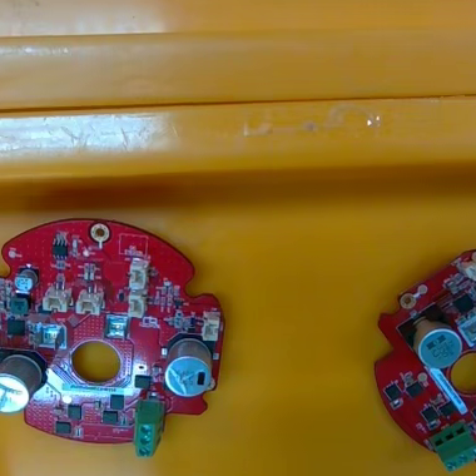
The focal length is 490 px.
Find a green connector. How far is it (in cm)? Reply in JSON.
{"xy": [454, 446], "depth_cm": 19.8}
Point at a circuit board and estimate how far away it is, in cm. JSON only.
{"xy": [55, 291], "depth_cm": 17.3}
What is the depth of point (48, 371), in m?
0.186
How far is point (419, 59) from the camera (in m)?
0.115
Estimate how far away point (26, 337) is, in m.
0.180
